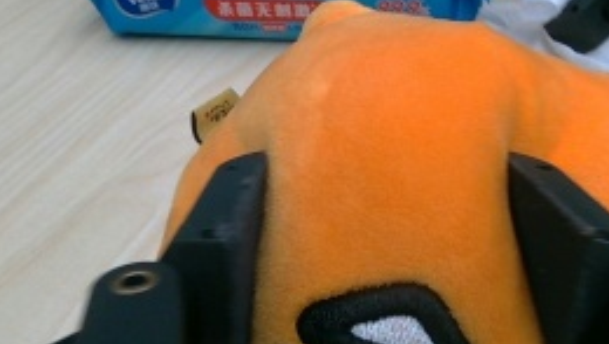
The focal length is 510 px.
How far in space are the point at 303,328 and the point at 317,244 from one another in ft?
0.043

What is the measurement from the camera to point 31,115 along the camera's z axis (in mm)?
253

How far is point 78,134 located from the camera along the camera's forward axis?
9.49 inches

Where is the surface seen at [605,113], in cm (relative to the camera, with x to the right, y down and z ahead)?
(7.0, -1.4, 11.2)

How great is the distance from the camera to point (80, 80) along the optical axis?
10.58 inches

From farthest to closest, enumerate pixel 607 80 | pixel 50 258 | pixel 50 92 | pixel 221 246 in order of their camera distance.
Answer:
pixel 50 92 → pixel 50 258 → pixel 607 80 → pixel 221 246

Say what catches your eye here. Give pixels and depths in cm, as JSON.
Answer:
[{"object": "orange plush toy", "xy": [450, 169], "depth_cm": 8.5}]

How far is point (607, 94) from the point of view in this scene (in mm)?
119

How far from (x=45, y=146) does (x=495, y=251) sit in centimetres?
21.7

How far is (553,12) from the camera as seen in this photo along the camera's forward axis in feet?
0.592

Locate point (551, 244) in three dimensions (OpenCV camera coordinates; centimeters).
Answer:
(3.8, 1.1, 7.5)

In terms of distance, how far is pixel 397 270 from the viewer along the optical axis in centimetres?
8.0

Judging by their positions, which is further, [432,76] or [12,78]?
[12,78]

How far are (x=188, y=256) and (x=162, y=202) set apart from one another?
0.484 ft

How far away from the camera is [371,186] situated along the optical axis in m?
0.084

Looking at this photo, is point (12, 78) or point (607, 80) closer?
point (607, 80)

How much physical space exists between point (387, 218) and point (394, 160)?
0.010m

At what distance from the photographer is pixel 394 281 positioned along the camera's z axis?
80mm
